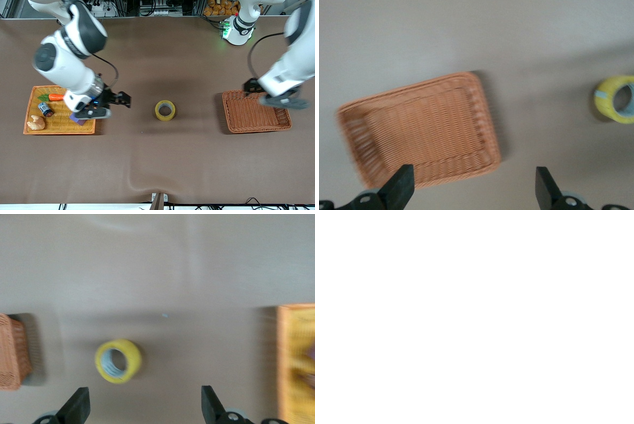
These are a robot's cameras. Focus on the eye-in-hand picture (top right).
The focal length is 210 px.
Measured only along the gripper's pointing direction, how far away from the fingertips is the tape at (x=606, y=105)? 12 inches
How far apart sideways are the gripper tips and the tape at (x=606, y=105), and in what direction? right 11 inches
